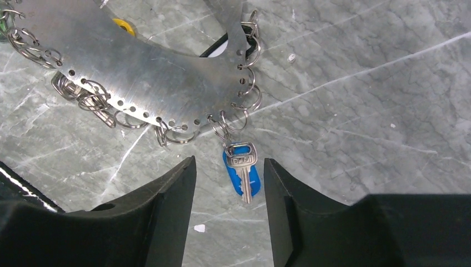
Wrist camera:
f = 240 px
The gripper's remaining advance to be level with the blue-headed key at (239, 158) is 0.028m.
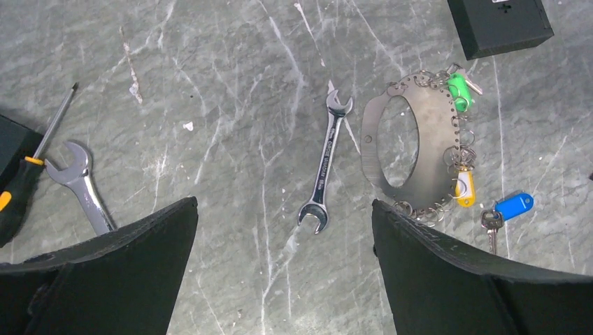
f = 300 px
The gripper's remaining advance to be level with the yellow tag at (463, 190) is 0.127m.
